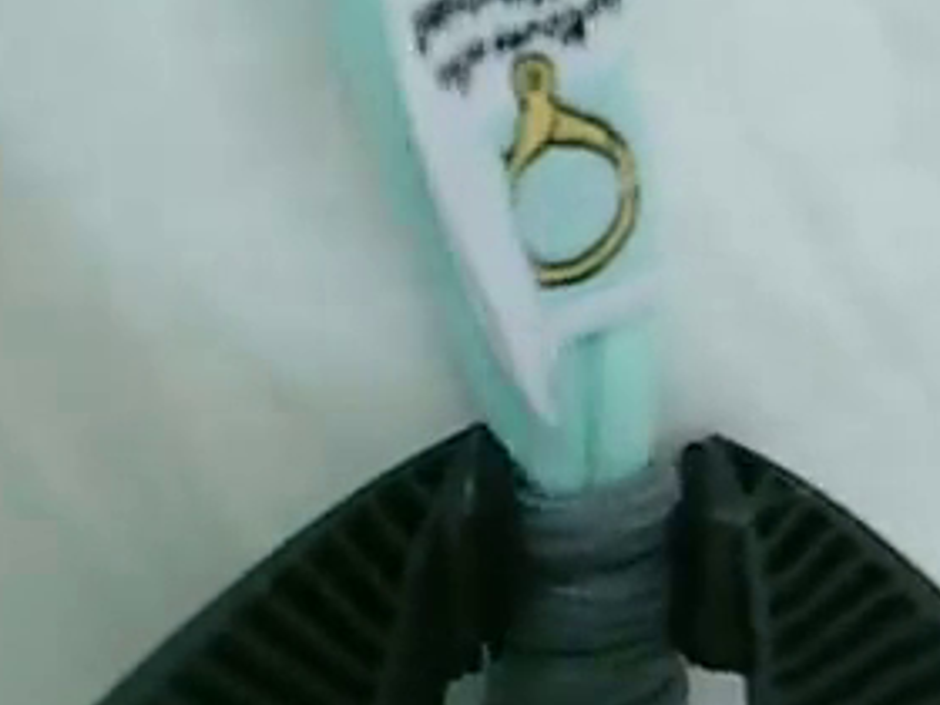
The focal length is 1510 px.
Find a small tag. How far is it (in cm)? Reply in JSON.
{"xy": [508, 21], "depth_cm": 11.0}
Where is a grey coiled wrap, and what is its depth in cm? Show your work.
Location: (585, 683)
Edge pixels: (488, 683), (686, 683)
Span in the image = 686 - 488 = 198 px
Real span ≈ 1.6 cm
Depth = focal length × real span / span in the image = 1510 × 1.6 / 198 = 12.2 cm
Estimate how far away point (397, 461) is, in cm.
13.3
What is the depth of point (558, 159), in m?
0.114
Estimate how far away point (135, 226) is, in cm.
12.8
